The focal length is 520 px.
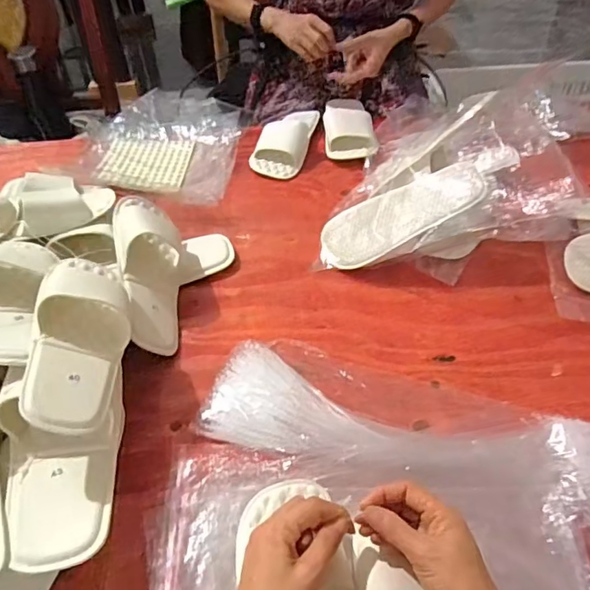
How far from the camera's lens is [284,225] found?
83.4 centimetres

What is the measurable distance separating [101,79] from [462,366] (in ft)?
3.53

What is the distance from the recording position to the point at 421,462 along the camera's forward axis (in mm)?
530

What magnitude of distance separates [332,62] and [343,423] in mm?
800

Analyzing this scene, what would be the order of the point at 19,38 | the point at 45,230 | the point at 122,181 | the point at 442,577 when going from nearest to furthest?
the point at 442,577 < the point at 45,230 < the point at 122,181 < the point at 19,38

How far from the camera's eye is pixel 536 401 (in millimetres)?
598

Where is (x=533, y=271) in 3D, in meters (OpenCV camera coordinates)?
(0.335, -0.032, 0.734)

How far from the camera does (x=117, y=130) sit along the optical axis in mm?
1033

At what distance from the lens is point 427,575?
1.281 feet

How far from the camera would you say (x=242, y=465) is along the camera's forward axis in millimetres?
541

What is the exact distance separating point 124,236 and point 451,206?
42.6 centimetres

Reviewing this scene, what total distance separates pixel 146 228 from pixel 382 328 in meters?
0.34

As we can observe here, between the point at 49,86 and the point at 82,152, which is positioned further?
the point at 49,86

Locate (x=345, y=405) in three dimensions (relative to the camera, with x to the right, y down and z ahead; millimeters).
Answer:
(59, 128, 606)

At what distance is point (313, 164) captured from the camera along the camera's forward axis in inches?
37.05

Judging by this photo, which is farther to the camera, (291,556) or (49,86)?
(49,86)

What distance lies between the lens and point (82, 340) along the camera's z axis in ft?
1.76

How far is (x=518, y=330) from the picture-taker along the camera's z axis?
675mm

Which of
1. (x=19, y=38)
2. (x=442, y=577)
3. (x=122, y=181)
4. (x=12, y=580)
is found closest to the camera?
(x=442, y=577)

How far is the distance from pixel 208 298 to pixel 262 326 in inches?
3.50

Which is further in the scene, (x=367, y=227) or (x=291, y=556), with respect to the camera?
(x=367, y=227)

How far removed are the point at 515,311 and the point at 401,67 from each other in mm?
650

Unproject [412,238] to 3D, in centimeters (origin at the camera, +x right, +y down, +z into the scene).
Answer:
(15.4, -7.4, 68.6)
